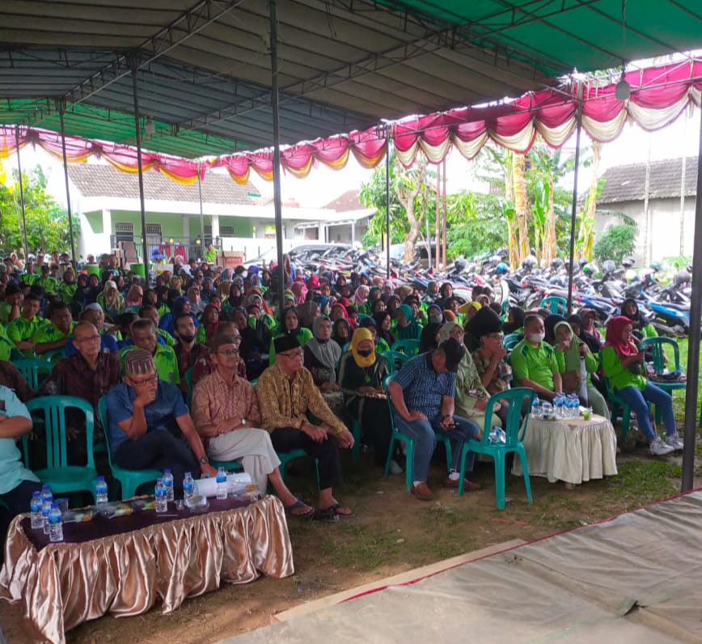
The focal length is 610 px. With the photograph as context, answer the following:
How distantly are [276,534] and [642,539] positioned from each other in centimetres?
177

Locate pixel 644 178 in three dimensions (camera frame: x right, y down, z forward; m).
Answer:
(11.38, -5.56, 23.59)

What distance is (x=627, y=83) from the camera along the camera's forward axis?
7555mm

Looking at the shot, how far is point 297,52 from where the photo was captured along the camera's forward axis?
28.9 feet

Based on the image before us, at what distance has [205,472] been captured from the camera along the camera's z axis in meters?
3.54

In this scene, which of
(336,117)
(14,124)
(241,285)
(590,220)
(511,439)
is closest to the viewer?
(511,439)

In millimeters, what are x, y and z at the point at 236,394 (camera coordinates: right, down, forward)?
(-744, 471, 3963)

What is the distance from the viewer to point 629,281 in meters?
13.7

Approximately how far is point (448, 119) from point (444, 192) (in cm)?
667

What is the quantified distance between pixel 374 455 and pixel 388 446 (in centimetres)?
35

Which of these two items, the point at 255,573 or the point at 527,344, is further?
the point at 527,344

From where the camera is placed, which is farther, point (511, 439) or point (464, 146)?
point (464, 146)

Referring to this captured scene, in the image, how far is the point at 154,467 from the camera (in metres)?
3.52

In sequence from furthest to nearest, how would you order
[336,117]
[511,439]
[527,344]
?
[336,117] → [527,344] → [511,439]

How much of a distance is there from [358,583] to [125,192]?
2617 centimetres

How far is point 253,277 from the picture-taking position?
10.6m

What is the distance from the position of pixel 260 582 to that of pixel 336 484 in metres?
1.00

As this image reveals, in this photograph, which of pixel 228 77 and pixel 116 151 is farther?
pixel 116 151

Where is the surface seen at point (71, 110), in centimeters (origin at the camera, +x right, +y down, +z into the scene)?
(-597, -452, 1302)

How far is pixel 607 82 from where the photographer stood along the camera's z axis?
8.55 m

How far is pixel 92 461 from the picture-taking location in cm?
367

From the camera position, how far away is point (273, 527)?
3.17 meters

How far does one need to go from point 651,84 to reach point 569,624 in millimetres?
7587
